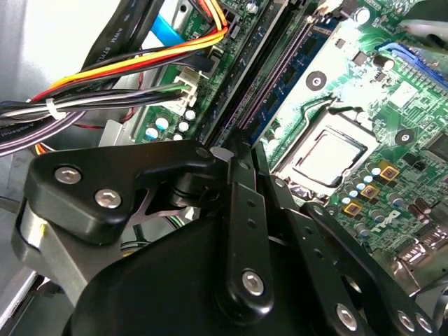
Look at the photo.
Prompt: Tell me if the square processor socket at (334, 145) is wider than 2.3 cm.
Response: yes

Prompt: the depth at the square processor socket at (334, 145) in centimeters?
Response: 18.0 cm

